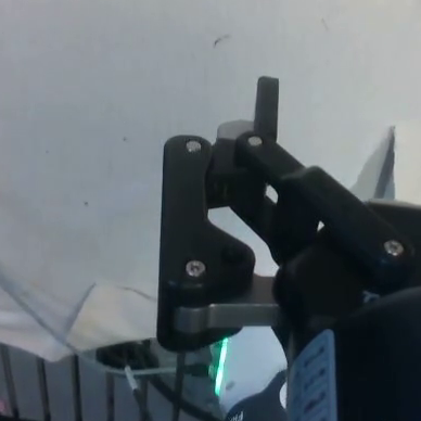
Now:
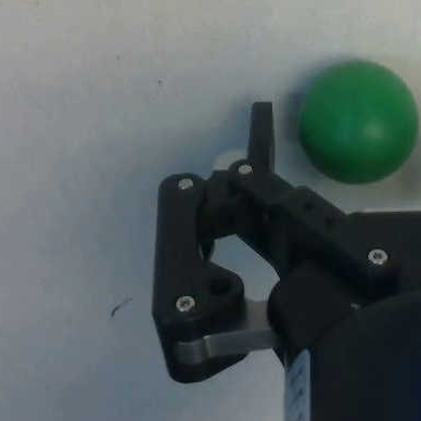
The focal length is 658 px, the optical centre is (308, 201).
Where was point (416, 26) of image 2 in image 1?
out of view
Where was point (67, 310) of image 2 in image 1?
[189, 33]
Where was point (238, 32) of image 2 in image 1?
out of view
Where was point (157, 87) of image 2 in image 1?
out of view
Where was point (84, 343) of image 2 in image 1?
[189, 62]
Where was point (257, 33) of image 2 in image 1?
out of view
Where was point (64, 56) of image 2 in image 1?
out of view
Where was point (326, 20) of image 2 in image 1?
out of view
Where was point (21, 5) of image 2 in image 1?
out of view
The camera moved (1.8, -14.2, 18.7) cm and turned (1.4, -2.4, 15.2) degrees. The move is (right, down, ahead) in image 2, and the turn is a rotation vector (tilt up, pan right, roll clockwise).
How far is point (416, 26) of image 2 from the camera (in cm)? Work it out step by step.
Same point in image 1: out of view, so can't triangulate
Depth by eye ≈ 24.0 cm
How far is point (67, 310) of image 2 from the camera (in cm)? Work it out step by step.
Same point in image 1: (189, 33)
Lens distortion: small
Corrected for the turn = (189, 33) rotated by (-1.4, 2.4, -15.2) degrees = (180, 84)
Disparity in y = 84 - 310 = -226 px
Pixels from centre = 84 - 201 = -117 px
Depth = (focal length · move down - pixels from centre · move ahead) / disparity = (658 · (-14.2) - (-117) · 18.7) / (-226) = (-9343.6 - (-2187.9)) / (-226) = -7155.7 / (-226) = 31.7 cm
